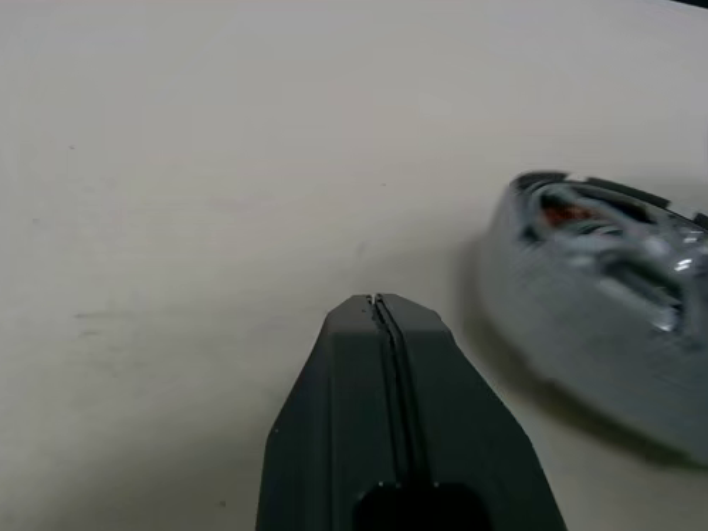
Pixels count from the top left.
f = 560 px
<question>Guess how far the surface at 515,288 is from the lens.</question>
<answer>Approx. 5.5 inches.</answer>
<question>Guess how far the surface at 233,412 is from the lens.</question>
<answer>Approx. 4.9 inches.</answer>
<question>Guess how far the surface at 507,376 is from the lens.</question>
<answer>Approx. 5.6 inches.</answer>
